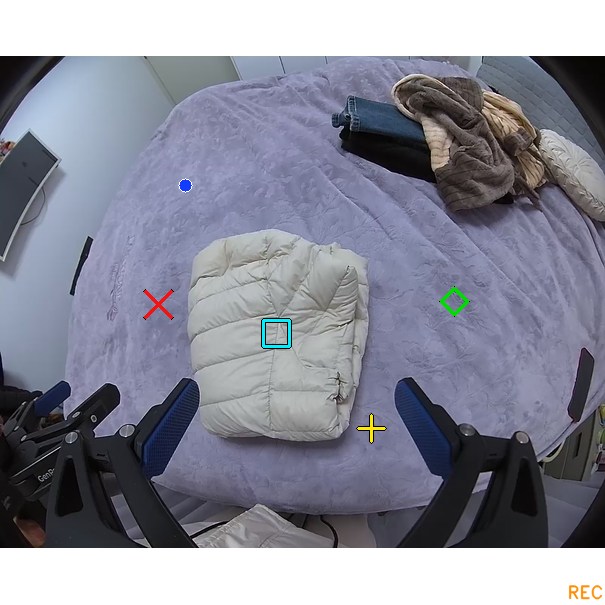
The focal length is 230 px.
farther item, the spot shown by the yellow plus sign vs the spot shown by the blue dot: The spot shown by the blue dot.
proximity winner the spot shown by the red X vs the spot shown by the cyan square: The spot shown by the cyan square.
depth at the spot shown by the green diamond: 310 millimeters.
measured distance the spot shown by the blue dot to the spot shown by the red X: 367 millimeters.
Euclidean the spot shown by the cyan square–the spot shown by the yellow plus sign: 187 millimeters.
